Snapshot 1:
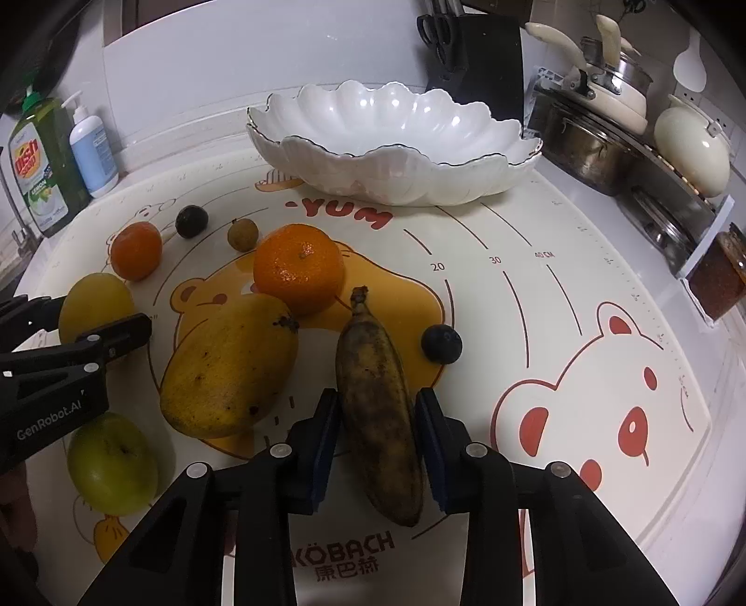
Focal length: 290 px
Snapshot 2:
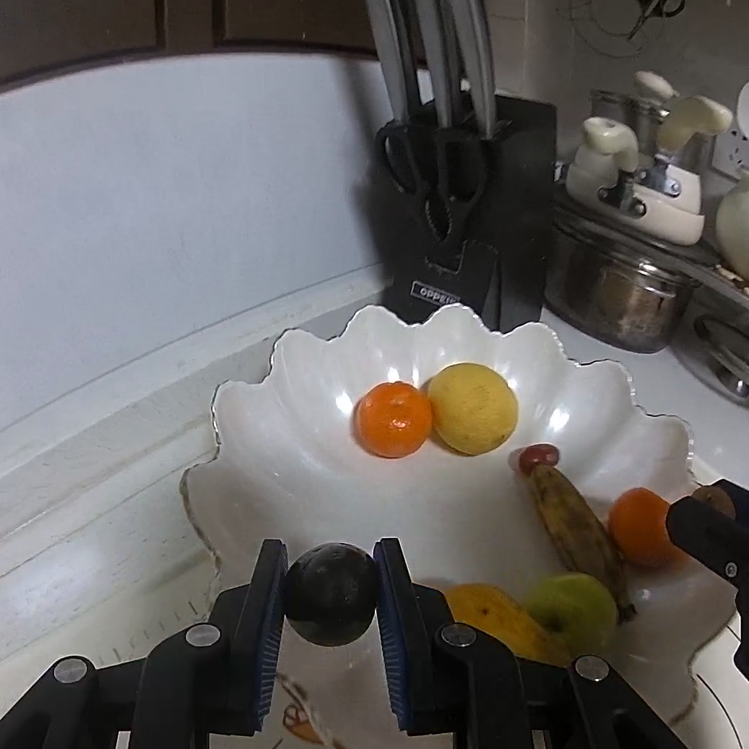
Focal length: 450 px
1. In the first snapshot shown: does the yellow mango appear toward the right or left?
Left
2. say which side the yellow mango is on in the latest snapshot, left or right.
Right
